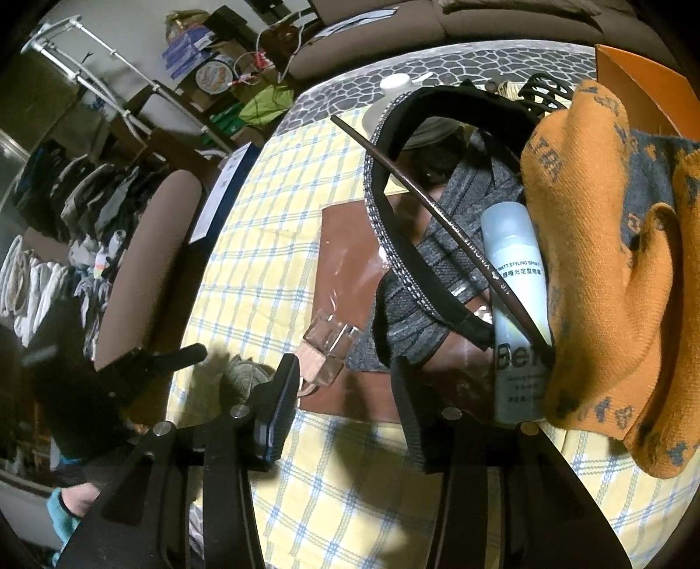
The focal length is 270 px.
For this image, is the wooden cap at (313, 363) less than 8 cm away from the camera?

nope

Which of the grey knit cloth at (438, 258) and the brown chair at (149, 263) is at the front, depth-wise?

grey knit cloth

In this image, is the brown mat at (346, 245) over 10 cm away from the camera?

yep

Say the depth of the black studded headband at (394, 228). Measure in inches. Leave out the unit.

5.3

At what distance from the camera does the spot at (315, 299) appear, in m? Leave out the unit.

0.212

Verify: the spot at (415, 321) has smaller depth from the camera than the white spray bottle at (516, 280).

nope

